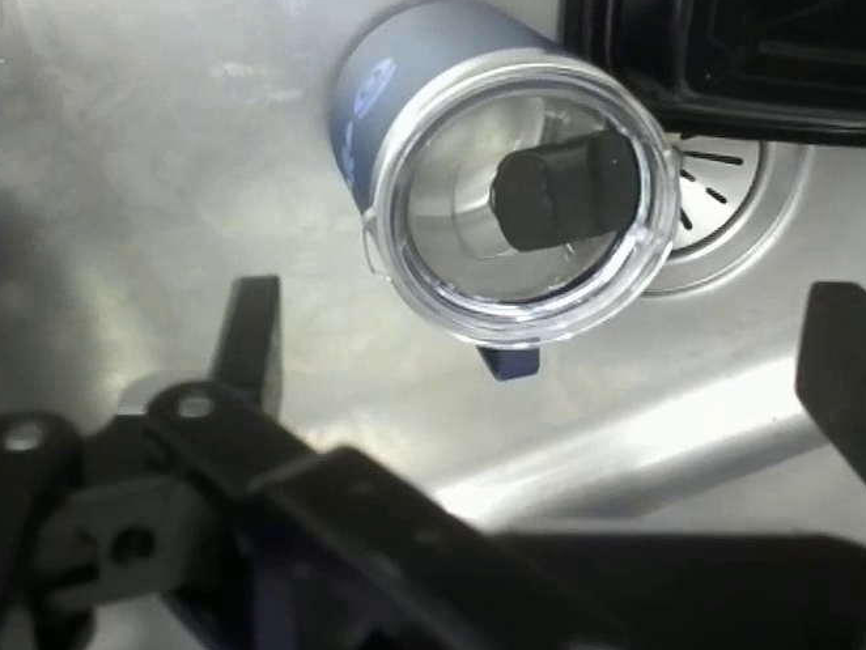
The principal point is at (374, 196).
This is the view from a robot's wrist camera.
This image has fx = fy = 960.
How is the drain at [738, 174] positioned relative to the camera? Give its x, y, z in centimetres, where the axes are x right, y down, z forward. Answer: (16.1, -1.0, 41.7)
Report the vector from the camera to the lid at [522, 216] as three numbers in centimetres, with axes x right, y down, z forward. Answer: (4.9, 0.6, 30.2)
